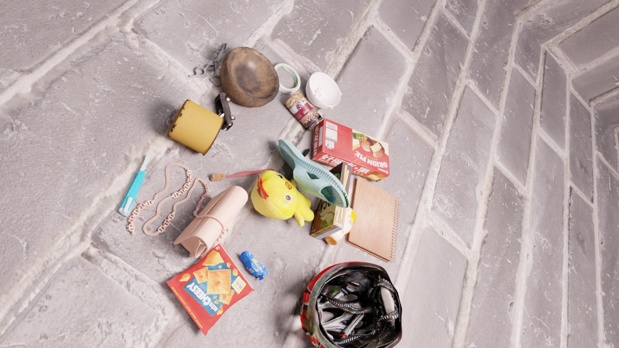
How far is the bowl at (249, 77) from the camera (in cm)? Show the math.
Edges: (248, 47), (248, 107)
Actual size ≈ 15.9 cm
Size in the image = 107 - 47 = 60 px
Focal length ≈ 440 px
Depth = focal length · actual size / size in the image = 440 · 15.9 / 60 = 116.6 cm
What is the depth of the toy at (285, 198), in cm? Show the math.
Edges: (252, 187), (314, 216)
Actual size ≈ 16.5 cm
Size in the image = √((314 - 252)² + (216 - 187)²) = 68 px
Depth = focal length · actual size / size in the image = 440 · 16.5 / 68 = 106.8 cm
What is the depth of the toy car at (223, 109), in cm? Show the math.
Edges: (219, 93), (229, 128)
Actual size ≈ 9.2 cm
Size in the image = √((229 - 219)² + (128 - 93)²) = 36 px
Depth = focal length · actual size / size in the image = 440 · 9.2 / 36 = 112.4 cm
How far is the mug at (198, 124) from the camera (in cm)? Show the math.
Edges: (175, 116), (215, 138)
Actual size ≈ 10.6 cm
Size in the image = √((215 - 175)² + (138 - 116)²) = 46 px
Depth = focal length · actual size / size in the image = 440 · 10.6 / 46 = 101.4 cm
